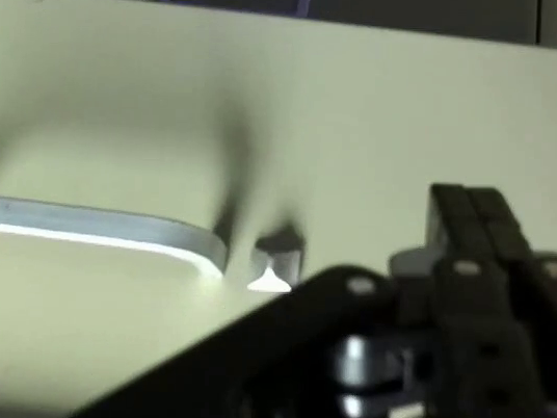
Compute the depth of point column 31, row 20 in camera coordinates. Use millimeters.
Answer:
321
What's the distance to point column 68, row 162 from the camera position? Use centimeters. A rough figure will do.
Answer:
31
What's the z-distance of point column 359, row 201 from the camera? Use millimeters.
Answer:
292
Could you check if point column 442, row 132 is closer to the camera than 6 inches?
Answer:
nope
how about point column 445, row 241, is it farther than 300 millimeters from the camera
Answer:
nope
